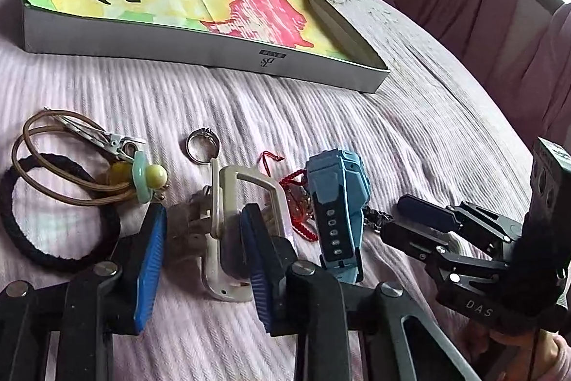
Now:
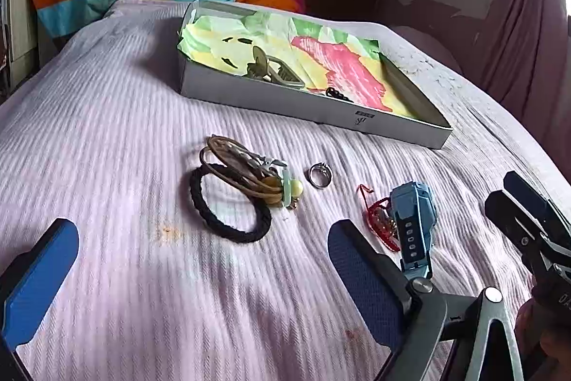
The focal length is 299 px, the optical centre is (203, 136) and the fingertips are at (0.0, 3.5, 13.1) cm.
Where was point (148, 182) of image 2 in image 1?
out of view
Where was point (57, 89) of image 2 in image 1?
out of view
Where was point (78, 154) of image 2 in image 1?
out of view
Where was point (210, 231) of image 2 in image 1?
[27, 261]
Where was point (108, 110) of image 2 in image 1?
out of view
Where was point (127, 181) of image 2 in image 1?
out of view
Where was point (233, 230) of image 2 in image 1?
[52, 258]
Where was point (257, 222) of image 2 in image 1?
[101, 233]
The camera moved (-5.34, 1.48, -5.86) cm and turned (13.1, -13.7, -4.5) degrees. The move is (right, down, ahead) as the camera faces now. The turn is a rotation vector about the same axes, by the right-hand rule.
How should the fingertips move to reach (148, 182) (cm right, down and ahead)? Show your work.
Match in image 1: out of view, so can't triangulate
Estimated depth ~ 16.5 cm
Right of the camera = (x - centre x) * depth / focal length = (148 - 203) * 16.5 / 299 = -3.0 cm
Down from the camera = (y - centre y) * depth / focal length = (182 - 136) * 16.5 / 299 = 2.5 cm
From the fingertips = (right, down, depth) - fingertips = (-3.0, 2.5, 16.5) - (0.0, 3.5, 13.1) = (-3.0, -1.0, 3.4) cm
Is that point where the fingertips would close? no
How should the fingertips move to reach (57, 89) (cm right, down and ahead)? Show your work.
Match in image 1: out of view, so can't triangulate
Estimated depth ~ 22.0 cm
Right of the camera ~ -11.8 cm
Down from the camera ~ -3.8 cm
From the fingertips = (right, down, depth) - fingertips = (-11.8, -3.8, 22.0) - (0.0, 3.5, 13.1) = (-11.8, -7.3, 8.9) cm
Is that point where the fingertips would close? no
